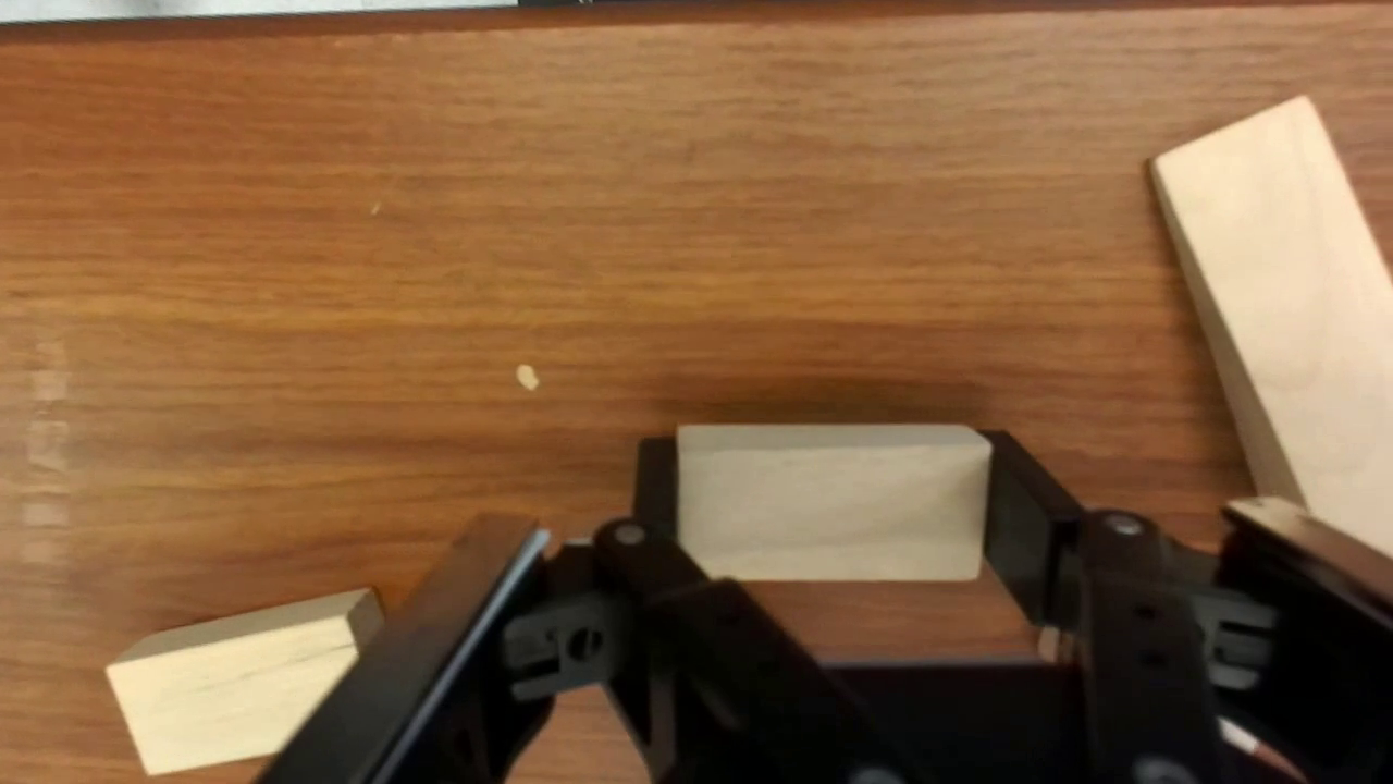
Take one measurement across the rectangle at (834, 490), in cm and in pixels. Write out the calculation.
Real size ≈ 3.1 cm
Edge pixels: (834, 425), (834, 580)
Apparent size = 580 − 425 = 155 px
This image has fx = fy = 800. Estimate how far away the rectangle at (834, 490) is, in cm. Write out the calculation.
Distance = focal length × real size / apparent size = 800 × 3.1 / 155 = 16.0 cm
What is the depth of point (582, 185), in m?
0.168
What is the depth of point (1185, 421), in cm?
16.8
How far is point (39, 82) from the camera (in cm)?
17.3
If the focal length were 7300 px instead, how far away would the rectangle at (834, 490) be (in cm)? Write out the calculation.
Distance = focal length × real size / apparent size = 7300 × 3.1 / 155 = 146.0 cm
